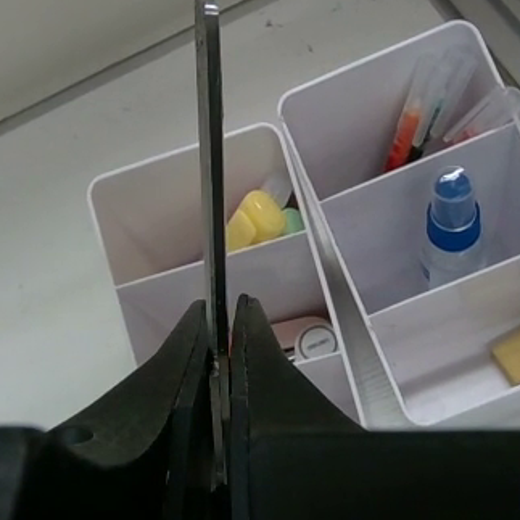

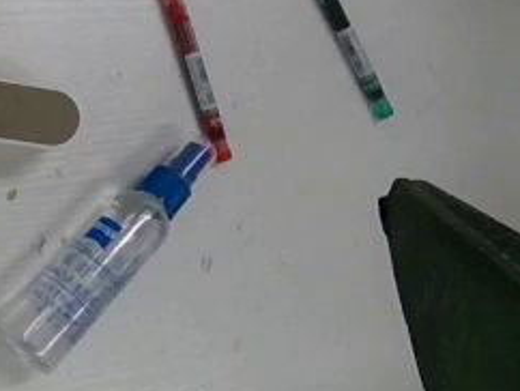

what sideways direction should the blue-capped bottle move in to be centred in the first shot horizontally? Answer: left
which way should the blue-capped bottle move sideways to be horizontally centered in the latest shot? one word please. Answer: right
